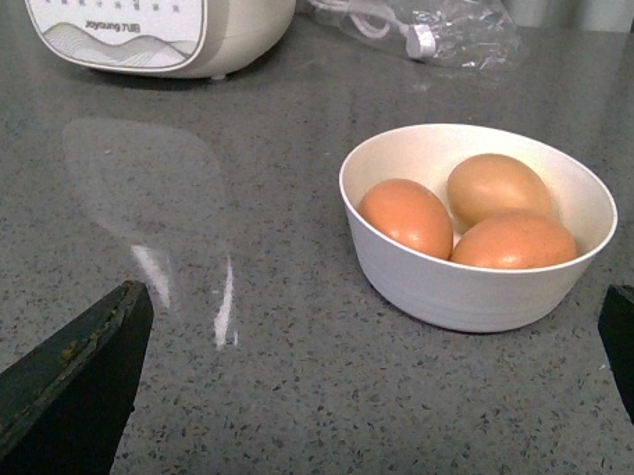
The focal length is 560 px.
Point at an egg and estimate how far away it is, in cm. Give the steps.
Pixel: (401, 209)
Edges: (367, 192), (453, 235)
Size in pixels = √((453 - 367)² + (235 - 192)²) = 96 px
Physical size ≈ 4.2 cm
Depth = focal length × physical size / size in pixels = 560 × 4.2 / 96 = 24.5 cm
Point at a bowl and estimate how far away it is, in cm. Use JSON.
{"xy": [453, 296], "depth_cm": 20.8}
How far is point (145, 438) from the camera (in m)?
0.187
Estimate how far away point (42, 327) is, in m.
0.229
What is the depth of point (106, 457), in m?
0.086
